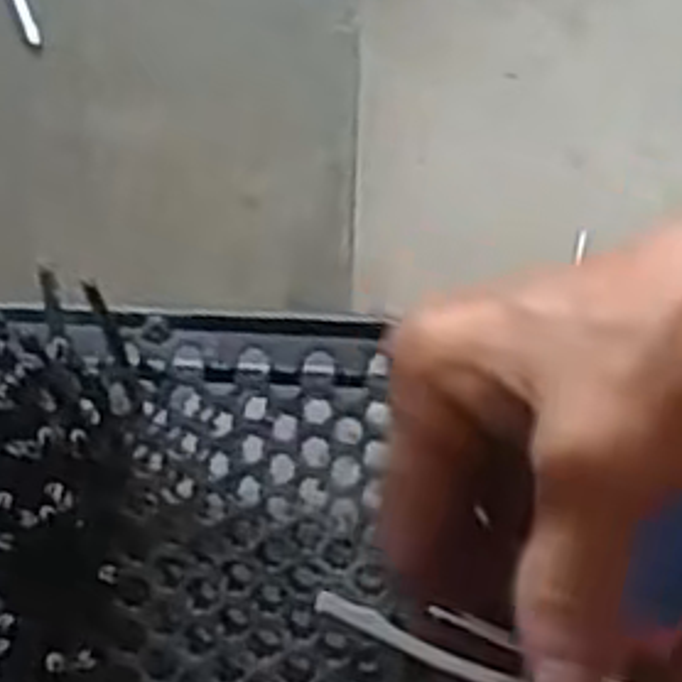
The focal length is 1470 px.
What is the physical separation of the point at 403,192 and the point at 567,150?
0.14m

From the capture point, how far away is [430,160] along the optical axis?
1.09 m

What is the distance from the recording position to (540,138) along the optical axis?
112.2 cm

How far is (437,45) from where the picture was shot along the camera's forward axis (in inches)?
45.25

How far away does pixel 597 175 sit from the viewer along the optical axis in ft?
3.64

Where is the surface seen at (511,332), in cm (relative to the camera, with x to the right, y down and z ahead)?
(3.7, -0.2, 31.9)

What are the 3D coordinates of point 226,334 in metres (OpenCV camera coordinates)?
(-0.031, -0.002, 0.402)

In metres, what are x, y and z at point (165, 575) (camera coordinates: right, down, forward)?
(-0.046, 0.061, 0.379)

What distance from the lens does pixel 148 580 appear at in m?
0.38

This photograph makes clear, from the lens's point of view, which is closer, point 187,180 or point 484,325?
point 484,325

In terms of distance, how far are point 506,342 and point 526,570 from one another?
4.9 cm

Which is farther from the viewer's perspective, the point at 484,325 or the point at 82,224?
the point at 82,224

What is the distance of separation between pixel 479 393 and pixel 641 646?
0.472 ft

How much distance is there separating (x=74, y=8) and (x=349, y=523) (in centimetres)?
25.3

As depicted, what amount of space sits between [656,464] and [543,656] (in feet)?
0.16

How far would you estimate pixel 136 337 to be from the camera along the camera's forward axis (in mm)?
401

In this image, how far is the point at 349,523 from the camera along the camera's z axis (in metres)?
0.38

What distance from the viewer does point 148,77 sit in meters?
0.53

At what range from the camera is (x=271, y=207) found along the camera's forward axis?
51.9cm

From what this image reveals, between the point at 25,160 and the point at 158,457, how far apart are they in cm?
17.2
